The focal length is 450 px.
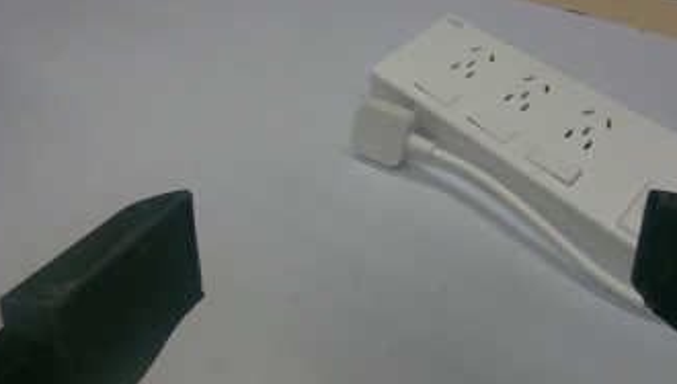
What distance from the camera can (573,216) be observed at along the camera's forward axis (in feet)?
0.763

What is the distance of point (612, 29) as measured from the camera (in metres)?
0.339

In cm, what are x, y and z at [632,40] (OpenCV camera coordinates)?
(23.3, -12.0, 32.9)

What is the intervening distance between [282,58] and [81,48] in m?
0.178

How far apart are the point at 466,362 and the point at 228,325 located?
123mm

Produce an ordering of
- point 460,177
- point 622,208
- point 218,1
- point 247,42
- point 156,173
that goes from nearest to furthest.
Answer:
1. point 622,208
2. point 460,177
3. point 156,173
4. point 247,42
5. point 218,1

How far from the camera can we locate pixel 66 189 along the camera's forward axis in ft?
1.000

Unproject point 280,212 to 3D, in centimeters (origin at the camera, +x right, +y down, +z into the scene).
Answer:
(-3.5, 1.2, 27.7)

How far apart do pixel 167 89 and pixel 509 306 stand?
0.948 feet

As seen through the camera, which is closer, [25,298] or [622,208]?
[25,298]

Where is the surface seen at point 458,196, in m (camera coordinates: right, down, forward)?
(0.074, 0.002, 0.270)

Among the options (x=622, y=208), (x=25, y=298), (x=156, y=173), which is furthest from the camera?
(x=156, y=173)

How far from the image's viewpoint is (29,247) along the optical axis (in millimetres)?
282

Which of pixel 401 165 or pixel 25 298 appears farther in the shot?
pixel 401 165

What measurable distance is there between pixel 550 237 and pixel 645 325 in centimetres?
6.2

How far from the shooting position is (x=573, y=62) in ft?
1.056

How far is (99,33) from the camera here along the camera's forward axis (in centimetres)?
40.2

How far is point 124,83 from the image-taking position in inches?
14.20

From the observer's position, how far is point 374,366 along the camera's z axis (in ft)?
0.724

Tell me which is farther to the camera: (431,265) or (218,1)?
(218,1)

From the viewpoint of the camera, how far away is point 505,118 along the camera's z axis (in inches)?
10.52

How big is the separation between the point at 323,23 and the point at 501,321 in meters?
0.279

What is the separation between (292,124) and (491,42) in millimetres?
154
